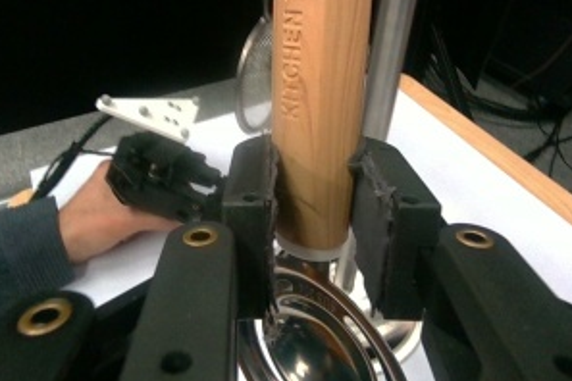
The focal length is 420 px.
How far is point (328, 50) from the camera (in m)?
0.09
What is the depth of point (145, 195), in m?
0.35
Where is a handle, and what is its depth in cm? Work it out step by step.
Position in the image: (316, 87)
Edge pixels: (273, 83), (363, 87)
Apparent size = √((363 − 273)² + (87 − 83)²) = 90 px
True size ≈ 2.0 cm
Depth = focal length × true size ÷ apparent size = 420 × 2.0 ÷ 90 = 9.3 cm
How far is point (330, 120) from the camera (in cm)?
9.3
